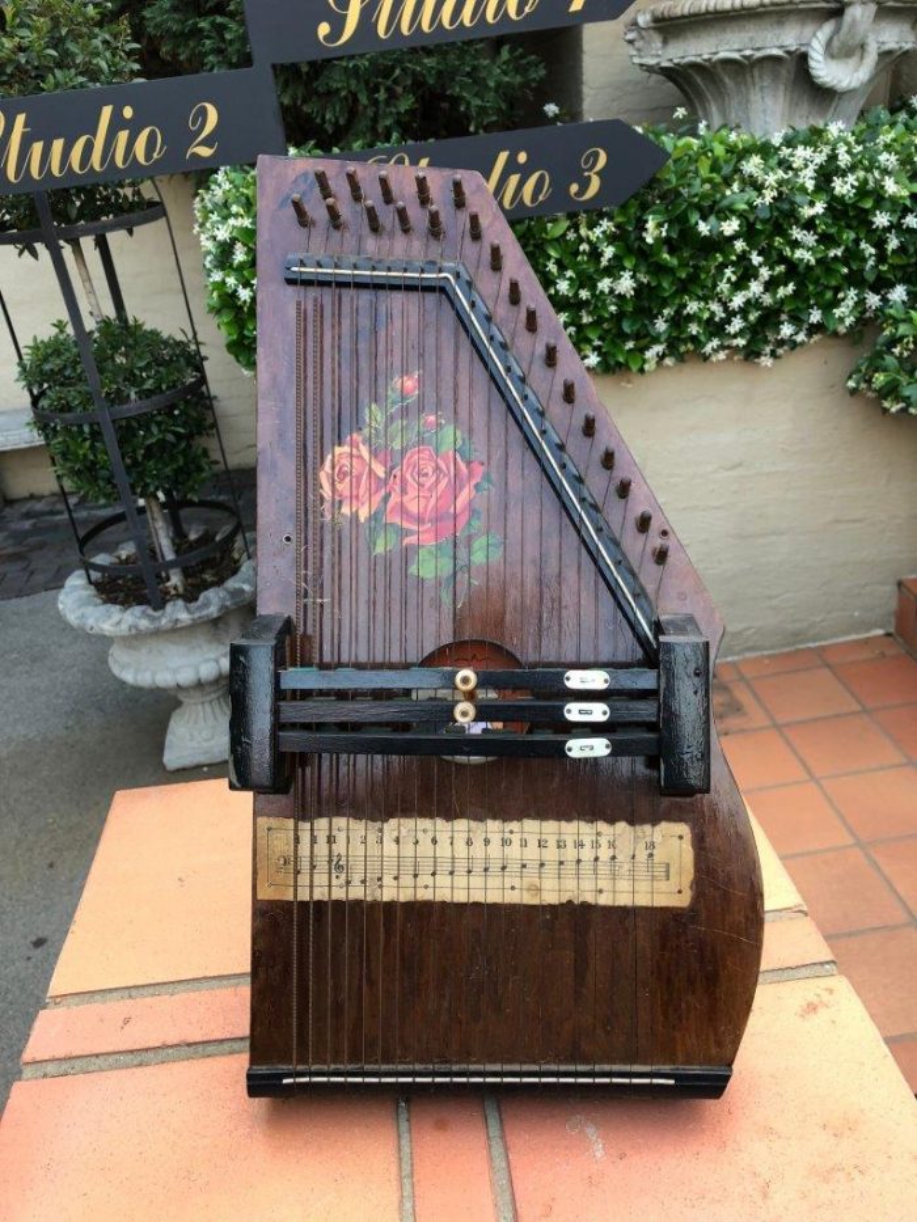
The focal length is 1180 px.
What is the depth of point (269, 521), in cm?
67.4
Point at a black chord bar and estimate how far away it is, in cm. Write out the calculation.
Pixel: (461, 743)
Edges: (280, 743), (658, 745)
Apparent size = √((658 - 280)² + (745 - 743)²) = 378 px
Actual size ≈ 19.4 cm
Depth = focal length · actual size / apparent size = 1180 · 19.4 / 378 = 60.6 cm
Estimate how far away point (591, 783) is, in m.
0.662
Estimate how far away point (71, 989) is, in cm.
77.9
